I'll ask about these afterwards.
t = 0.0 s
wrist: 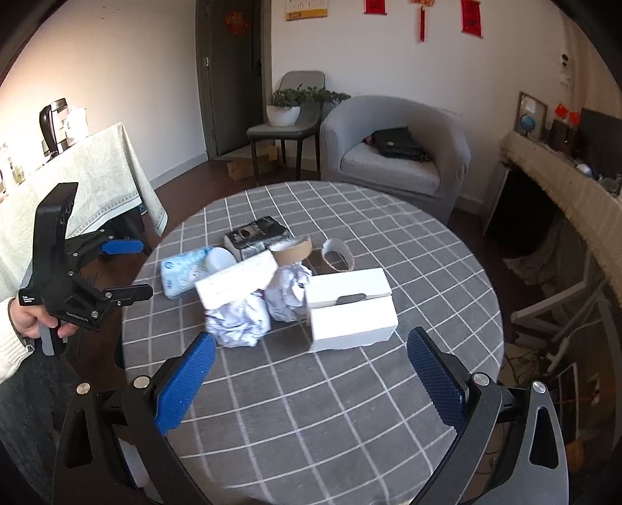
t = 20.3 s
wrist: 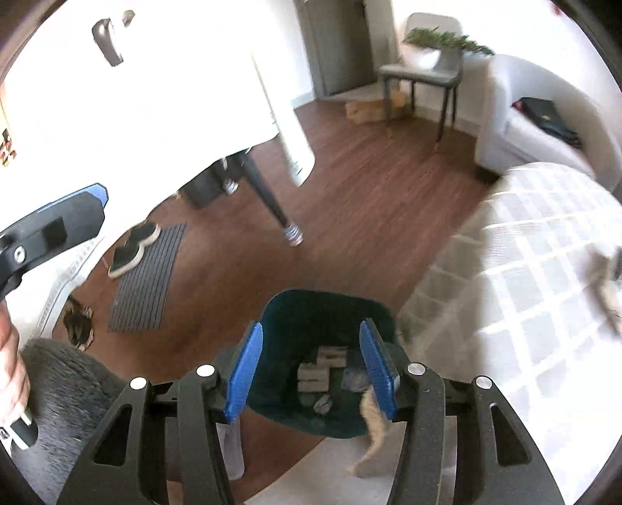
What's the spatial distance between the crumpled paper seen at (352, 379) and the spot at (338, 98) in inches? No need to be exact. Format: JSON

{"answer_in": 86}

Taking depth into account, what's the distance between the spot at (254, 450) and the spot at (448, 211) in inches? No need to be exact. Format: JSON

{"answer_in": 41}

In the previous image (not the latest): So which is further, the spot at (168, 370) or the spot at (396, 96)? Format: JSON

{"answer": "spot at (396, 96)"}

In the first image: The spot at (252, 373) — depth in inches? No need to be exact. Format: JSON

{"answer_in": 7}

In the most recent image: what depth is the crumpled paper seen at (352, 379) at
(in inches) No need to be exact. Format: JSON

{"answer_in": 21}

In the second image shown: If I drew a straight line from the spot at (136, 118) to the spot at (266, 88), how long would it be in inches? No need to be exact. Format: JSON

{"answer_in": 10}

